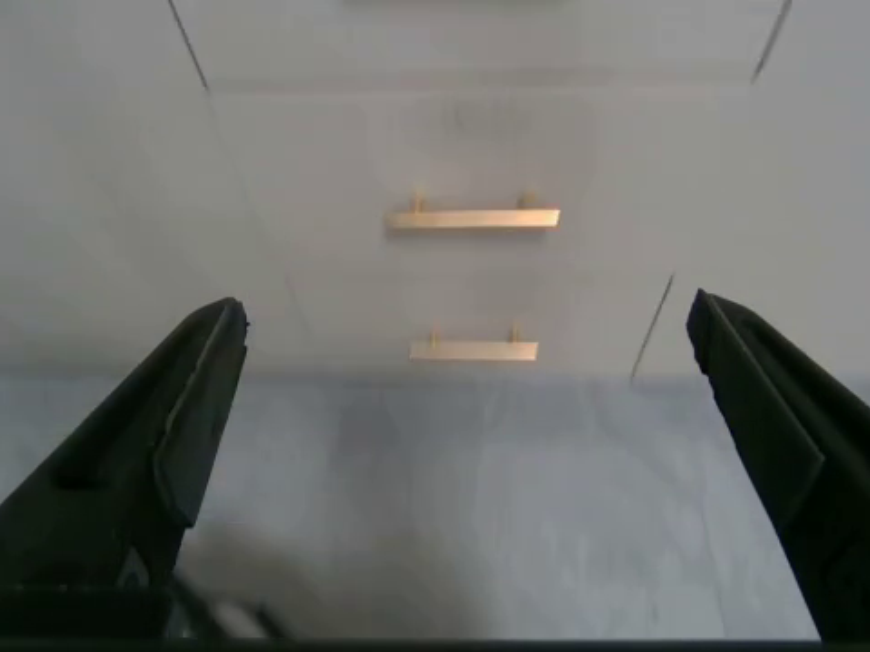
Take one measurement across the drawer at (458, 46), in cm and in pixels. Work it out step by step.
Real size: about 40.0 cm
Edge pixels: (193, 46), (763, 46)
Size in pixels = 763 - 193 = 570 px
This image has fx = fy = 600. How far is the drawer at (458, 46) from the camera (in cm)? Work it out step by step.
Distance = focal length * real size / size in pixels = 600 * 40.0 / 570 = 42.1 cm
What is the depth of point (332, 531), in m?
0.763
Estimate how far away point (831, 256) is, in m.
0.593
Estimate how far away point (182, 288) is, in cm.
69.2
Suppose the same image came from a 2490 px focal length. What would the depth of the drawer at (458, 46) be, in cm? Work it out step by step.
Distance = focal length * real size / size in pixels = 2490 * 40.0 / 570 = 174.7 cm
